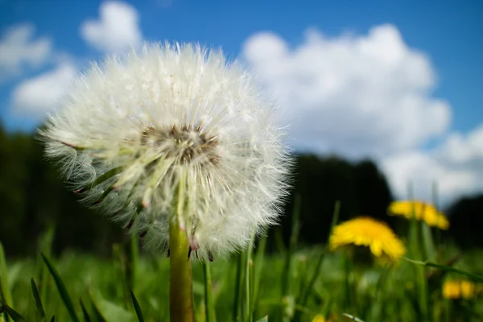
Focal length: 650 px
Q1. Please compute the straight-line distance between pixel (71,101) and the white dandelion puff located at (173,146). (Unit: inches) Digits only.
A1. 0.9

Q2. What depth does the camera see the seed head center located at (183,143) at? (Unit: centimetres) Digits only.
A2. 11.8

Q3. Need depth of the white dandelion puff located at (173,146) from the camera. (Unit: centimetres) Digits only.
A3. 11.7

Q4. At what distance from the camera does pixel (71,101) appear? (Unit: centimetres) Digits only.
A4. 12.4

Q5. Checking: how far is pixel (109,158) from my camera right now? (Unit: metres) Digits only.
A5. 0.110

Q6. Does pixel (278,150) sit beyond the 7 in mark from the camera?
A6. Nope.

